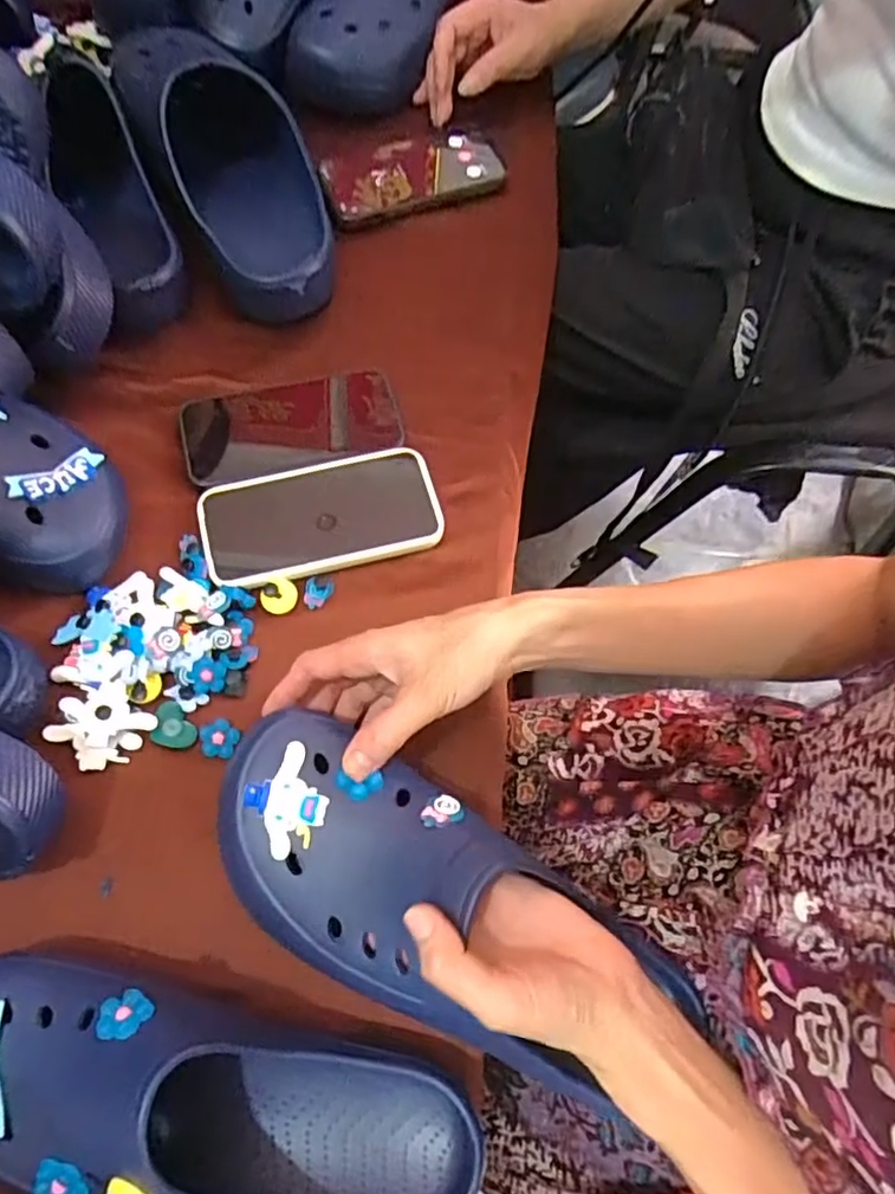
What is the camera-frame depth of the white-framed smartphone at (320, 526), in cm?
48.8
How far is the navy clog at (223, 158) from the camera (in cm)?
55.8
